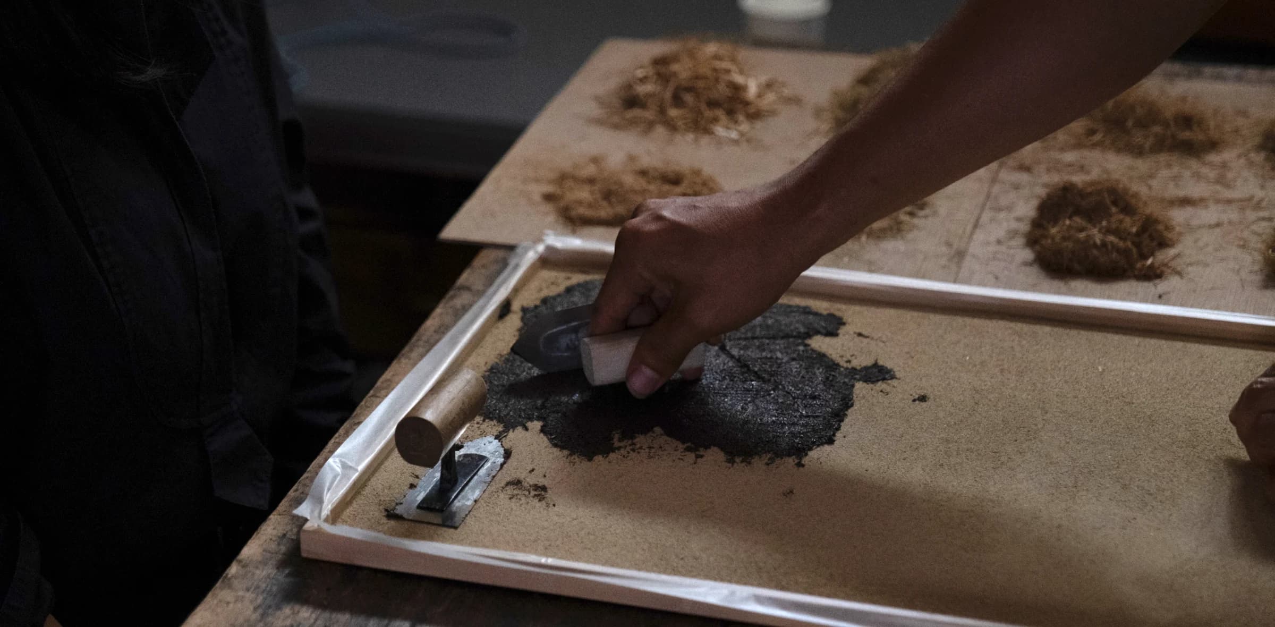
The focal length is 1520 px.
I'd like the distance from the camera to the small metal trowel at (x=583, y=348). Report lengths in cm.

76.4 cm.

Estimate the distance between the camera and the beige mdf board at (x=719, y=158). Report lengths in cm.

113.8 cm.

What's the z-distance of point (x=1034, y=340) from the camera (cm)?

81.8 cm.

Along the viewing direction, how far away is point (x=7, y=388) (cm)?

76.0 cm.

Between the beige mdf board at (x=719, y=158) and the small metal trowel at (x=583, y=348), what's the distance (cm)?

40.7 cm.

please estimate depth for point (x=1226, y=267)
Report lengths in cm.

91.9 cm.

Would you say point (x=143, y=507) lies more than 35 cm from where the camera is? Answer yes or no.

Yes.

